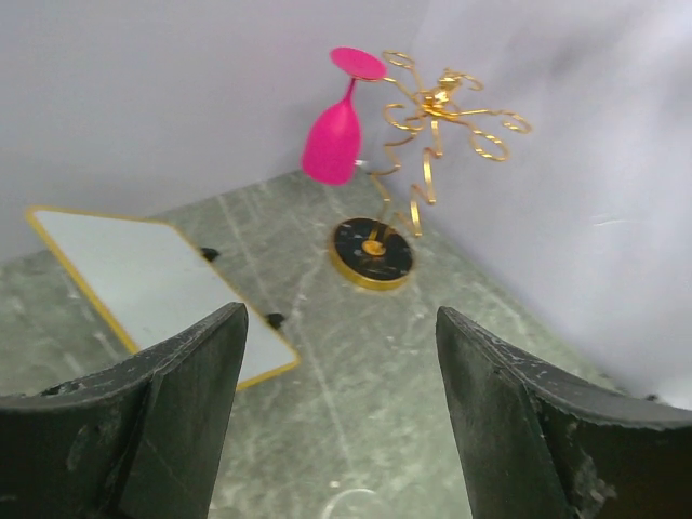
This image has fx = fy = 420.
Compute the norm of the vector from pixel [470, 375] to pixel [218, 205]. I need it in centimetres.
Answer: The actual distance between pixel [470, 375] and pixel [218, 205] is close to 68cm.
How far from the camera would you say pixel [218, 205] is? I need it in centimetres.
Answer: From the look of it, pixel [218, 205] is 73cm from the camera.
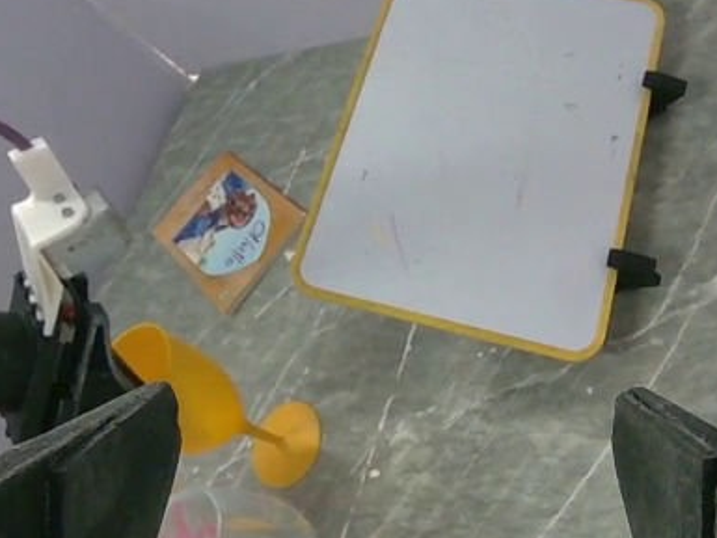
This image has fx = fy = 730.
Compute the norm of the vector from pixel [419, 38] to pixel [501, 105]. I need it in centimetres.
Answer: The actual distance between pixel [419, 38] and pixel [501, 105] is close to 8cm.
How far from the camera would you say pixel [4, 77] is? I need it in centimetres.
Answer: From the look of it, pixel [4, 77] is 89cm from the camera.
